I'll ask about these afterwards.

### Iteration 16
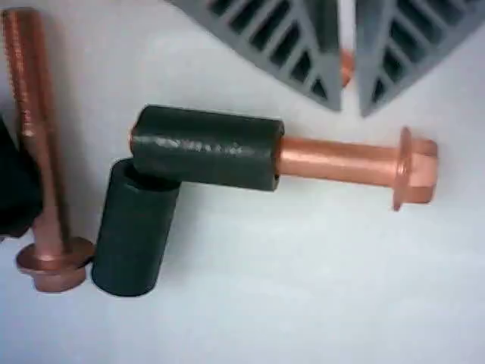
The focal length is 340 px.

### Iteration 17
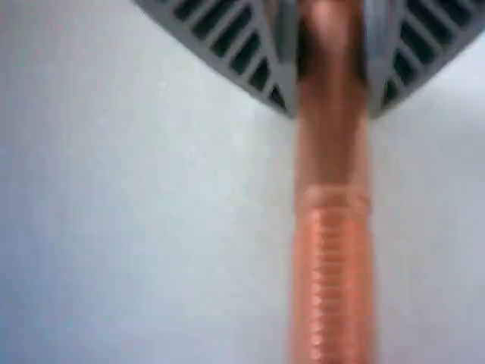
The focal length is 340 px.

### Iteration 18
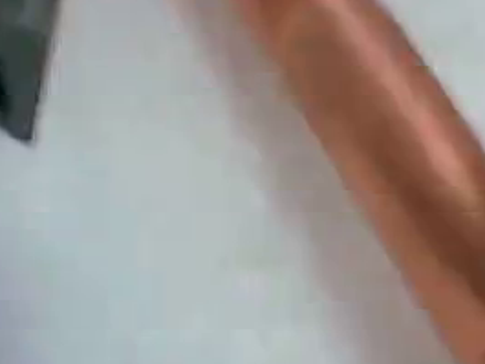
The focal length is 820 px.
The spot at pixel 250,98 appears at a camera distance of 14.3 centimetres.
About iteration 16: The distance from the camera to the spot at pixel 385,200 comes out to 22.6 centimetres.
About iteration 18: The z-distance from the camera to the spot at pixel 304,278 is 15.2 centimetres.
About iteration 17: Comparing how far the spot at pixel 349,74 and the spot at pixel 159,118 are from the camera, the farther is the spot at pixel 159,118.
